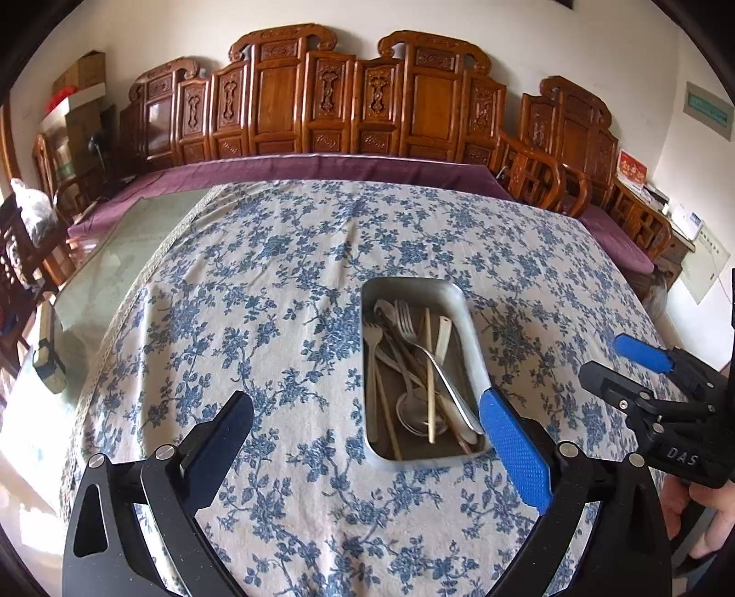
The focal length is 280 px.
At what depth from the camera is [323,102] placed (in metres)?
0.989

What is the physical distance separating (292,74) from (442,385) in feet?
4.470

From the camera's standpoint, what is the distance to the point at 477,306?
0.386 metres

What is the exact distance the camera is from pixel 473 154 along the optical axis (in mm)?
1109

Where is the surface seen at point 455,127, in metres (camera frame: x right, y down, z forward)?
(0.401, -0.840, 1.036)

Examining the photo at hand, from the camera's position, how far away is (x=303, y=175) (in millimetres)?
916

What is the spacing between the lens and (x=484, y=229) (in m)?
0.536

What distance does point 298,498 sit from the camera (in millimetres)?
213

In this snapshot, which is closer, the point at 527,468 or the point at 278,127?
the point at 527,468

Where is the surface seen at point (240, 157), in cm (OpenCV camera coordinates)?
(-60.1, -73.9, 110.3)

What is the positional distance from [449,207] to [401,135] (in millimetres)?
744

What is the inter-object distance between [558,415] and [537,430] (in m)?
0.279

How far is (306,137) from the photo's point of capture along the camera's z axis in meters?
1.082

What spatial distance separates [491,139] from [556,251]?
87.3cm

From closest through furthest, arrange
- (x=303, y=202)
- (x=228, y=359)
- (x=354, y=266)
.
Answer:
(x=228, y=359)
(x=354, y=266)
(x=303, y=202)

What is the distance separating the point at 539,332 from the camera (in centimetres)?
36.1

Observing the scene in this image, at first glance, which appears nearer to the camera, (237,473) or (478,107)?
(237,473)

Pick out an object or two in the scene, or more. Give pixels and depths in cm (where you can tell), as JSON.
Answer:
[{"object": "blue-flowered tablecloth", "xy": [276, 299], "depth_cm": 37.1}, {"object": "purple cushion", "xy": [322, 166], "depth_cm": 99.1}, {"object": "rectangular metal tray", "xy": [464, 322], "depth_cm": 31.2}, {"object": "carved wooden bench", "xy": [322, 101], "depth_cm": 98.9}, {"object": "small block", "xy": [46, 358]}]
